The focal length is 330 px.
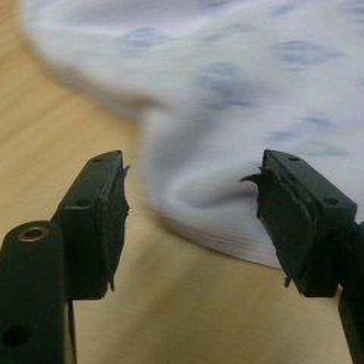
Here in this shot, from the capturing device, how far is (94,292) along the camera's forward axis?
3.13 inches

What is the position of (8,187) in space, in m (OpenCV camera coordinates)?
(-0.075, 0.002, 0.138)

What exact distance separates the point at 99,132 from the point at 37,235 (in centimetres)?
8.5

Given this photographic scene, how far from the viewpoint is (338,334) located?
0.113 meters

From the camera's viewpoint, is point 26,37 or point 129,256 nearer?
point 129,256

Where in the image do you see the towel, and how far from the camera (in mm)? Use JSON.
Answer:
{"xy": [335, 91], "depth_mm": 154}

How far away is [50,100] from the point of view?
0.517 feet

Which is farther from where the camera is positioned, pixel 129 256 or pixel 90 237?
pixel 129 256

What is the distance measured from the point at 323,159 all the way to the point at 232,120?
0.039 m

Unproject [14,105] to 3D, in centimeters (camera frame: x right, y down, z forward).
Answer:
(-8.2, -3.7, 15.7)

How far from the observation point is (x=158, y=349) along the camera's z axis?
11.2cm

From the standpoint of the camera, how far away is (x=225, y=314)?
0.116 meters

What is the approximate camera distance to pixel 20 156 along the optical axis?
14.5 cm

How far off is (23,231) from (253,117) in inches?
4.01

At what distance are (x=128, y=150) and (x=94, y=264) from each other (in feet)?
0.240

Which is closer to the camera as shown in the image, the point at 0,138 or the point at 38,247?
the point at 38,247

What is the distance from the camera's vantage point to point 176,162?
0.127m

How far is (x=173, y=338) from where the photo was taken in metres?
0.113
